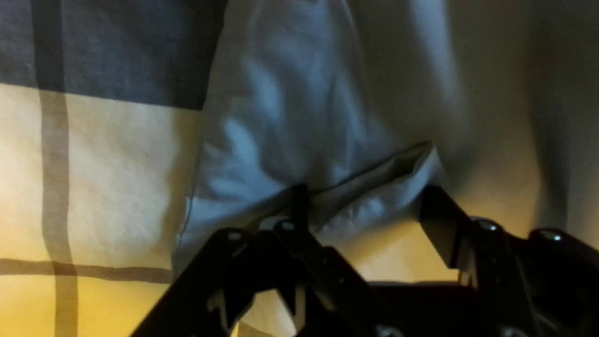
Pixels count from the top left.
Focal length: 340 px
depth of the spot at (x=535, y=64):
0.151 meters
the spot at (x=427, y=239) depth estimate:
0.173 meters
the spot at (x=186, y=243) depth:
0.147 meters
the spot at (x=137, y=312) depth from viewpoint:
0.163 meters
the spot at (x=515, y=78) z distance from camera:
0.152 meters
